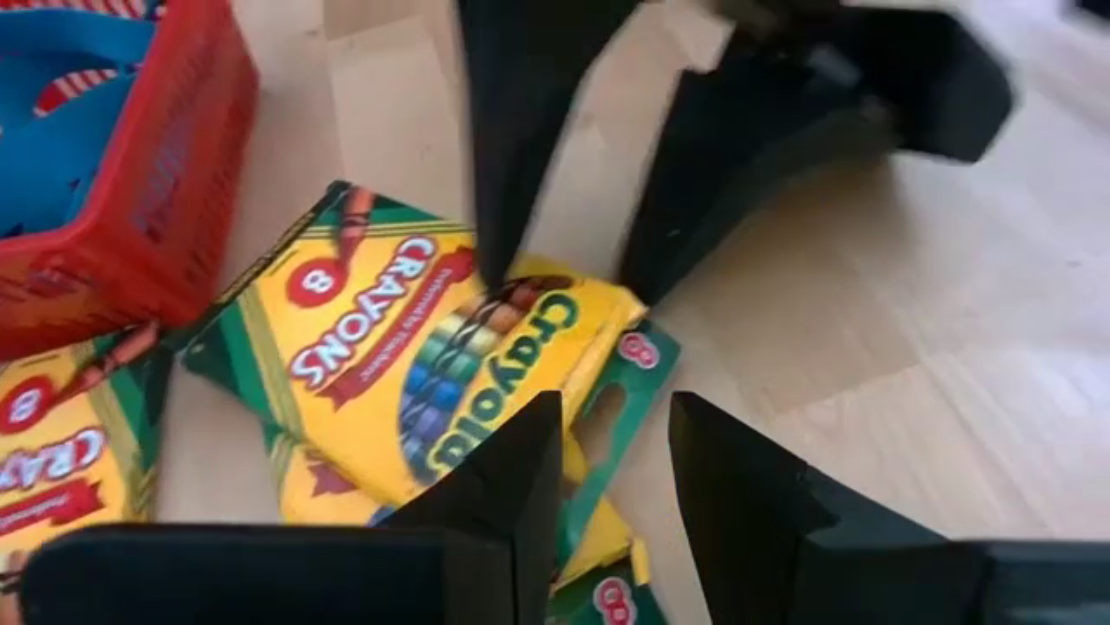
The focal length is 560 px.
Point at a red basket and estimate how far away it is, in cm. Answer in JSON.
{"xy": [113, 271], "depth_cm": 13.3}
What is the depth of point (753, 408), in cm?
13.8
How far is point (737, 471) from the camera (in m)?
0.07
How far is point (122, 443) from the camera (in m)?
0.14
